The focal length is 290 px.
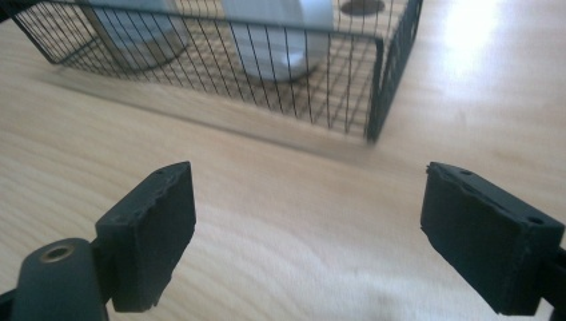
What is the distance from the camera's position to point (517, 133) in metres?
0.191

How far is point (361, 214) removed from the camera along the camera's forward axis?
17.2 centimetres

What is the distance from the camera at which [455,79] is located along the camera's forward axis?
23.2 centimetres

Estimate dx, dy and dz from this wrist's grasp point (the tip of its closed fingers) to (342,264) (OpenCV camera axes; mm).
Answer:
(23, 49, 43)

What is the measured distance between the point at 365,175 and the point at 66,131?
0.866ft

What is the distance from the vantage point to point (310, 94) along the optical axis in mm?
246

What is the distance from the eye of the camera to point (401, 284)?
14.6 cm

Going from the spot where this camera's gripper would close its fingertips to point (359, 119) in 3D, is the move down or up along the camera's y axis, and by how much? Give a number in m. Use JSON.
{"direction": "up", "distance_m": 0.037}

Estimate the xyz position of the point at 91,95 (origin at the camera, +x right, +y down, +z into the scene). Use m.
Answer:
(-0.194, -0.066, 0.293)

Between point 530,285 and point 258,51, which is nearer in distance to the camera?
point 530,285

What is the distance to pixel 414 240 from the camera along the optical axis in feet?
0.520

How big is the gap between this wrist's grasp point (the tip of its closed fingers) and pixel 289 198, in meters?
0.076

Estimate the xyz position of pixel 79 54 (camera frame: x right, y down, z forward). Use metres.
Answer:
(-0.250, -0.131, 0.355)

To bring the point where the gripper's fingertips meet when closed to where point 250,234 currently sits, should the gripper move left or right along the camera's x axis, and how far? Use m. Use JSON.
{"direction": "left", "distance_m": 0.028}

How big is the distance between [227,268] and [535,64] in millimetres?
278

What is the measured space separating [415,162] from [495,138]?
5.7 centimetres

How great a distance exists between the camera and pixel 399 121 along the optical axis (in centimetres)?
21.3

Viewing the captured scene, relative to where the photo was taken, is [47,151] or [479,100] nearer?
[479,100]

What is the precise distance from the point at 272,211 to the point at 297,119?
0.269 ft

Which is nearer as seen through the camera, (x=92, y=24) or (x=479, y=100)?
(x=479, y=100)

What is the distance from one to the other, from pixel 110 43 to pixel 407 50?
11.14 inches

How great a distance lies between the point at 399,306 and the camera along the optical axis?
0.458 ft

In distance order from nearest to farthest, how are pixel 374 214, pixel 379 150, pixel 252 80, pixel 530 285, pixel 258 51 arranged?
pixel 530 285
pixel 374 214
pixel 379 150
pixel 258 51
pixel 252 80

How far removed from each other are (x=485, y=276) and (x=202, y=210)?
15.7cm

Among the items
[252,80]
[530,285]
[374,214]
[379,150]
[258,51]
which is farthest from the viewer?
[252,80]

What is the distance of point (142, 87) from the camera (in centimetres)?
28.9

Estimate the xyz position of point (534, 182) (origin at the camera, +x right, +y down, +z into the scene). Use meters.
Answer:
(0.147, 0.013, 0.168)
